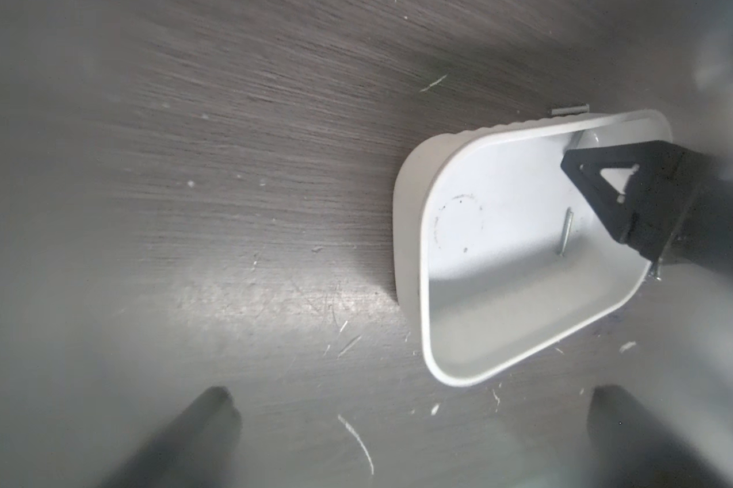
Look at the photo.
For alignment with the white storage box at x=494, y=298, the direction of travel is right.
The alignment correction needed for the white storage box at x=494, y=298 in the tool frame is 80 mm to the right and 130 mm down.
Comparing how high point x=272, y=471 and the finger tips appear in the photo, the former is lower.
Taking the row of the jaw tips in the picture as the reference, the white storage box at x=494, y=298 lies above it.
